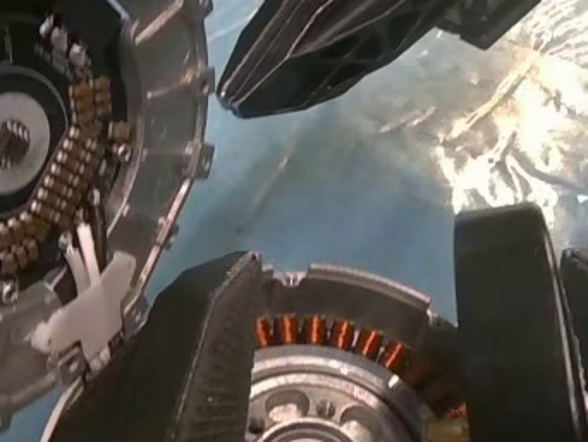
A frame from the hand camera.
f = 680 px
The point at (411,411) has a depth from the camera of 14 centimetres.
The point at (57,196) has a depth from the camera of 12 centimetres.
The point at (90,427) has a depth from the camera of 7 centimetres.
